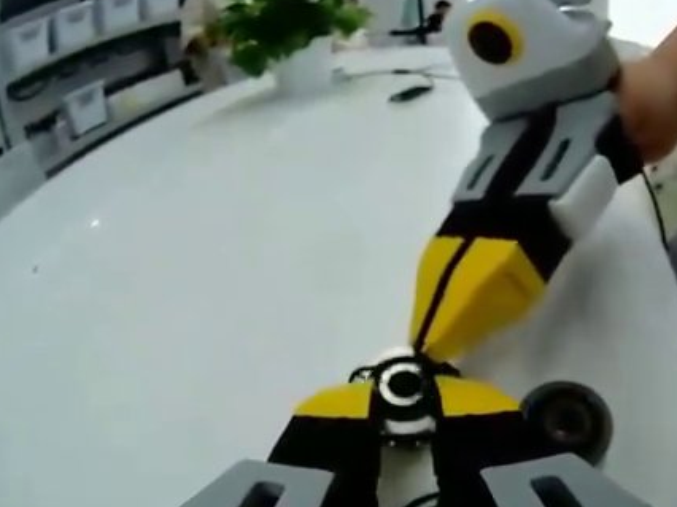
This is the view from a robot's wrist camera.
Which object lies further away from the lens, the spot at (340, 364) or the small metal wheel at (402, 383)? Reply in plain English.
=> Between the spot at (340, 364) and the small metal wheel at (402, 383), the object deeper in the scene is the spot at (340, 364).
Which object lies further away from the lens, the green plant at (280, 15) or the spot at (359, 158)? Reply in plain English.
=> Between the green plant at (280, 15) and the spot at (359, 158), the object deeper in the scene is the green plant at (280, 15).
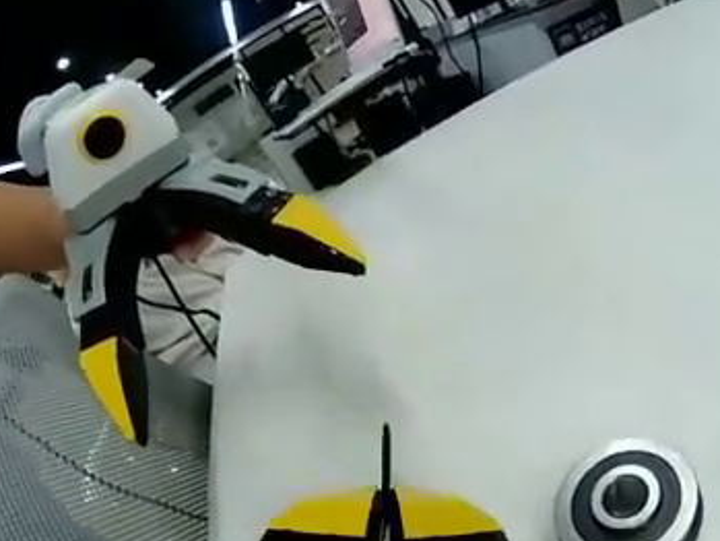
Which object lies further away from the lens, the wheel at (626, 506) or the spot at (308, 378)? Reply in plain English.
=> Between the wheel at (626, 506) and the spot at (308, 378), the object deeper in the scene is the spot at (308, 378).
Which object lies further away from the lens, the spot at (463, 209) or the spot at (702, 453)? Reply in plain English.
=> Between the spot at (463, 209) and the spot at (702, 453), the object deeper in the scene is the spot at (463, 209).
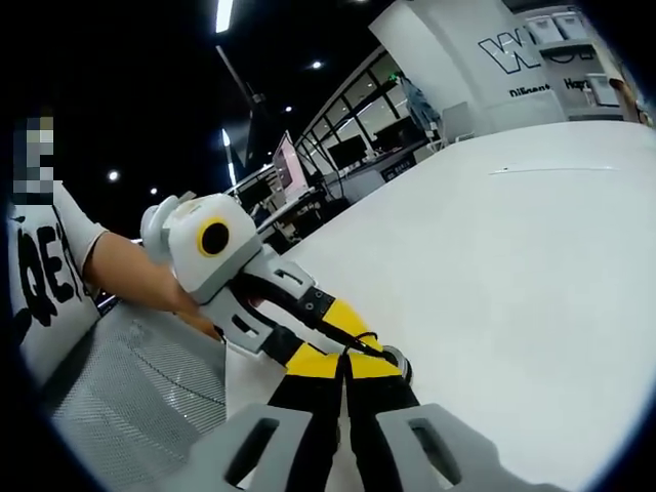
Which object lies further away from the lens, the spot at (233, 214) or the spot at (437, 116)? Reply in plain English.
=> Between the spot at (233, 214) and the spot at (437, 116), the object deeper in the scene is the spot at (437, 116).
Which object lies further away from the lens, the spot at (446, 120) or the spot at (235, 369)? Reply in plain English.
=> Between the spot at (446, 120) and the spot at (235, 369), the object deeper in the scene is the spot at (446, 120).
